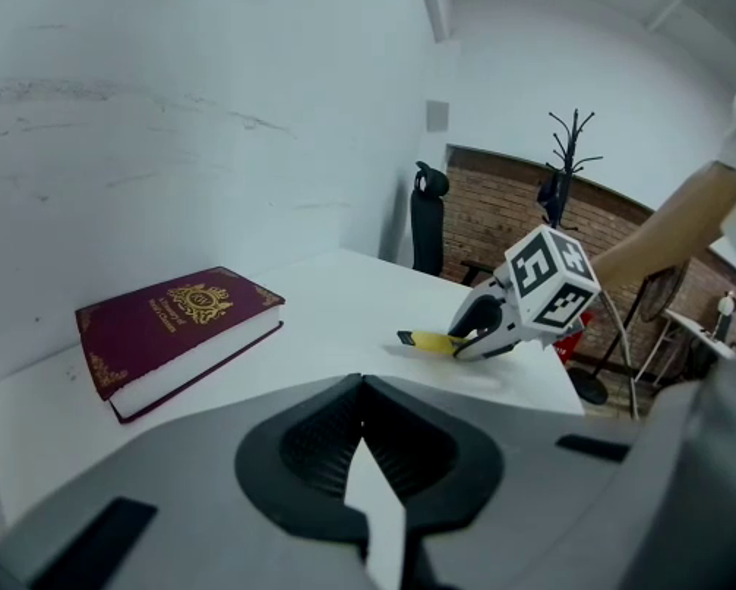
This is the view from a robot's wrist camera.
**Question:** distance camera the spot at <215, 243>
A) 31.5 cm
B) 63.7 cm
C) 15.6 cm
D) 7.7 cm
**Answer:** A)

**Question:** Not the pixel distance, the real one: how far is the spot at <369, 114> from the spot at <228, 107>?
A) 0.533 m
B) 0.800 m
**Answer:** A)

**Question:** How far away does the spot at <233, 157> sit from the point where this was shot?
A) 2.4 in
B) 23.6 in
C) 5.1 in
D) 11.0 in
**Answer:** D)

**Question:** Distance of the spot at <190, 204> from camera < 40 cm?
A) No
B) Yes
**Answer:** B)

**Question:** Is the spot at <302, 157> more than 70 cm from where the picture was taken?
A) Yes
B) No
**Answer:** B)

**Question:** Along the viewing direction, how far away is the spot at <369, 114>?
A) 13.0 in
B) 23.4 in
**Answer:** B)

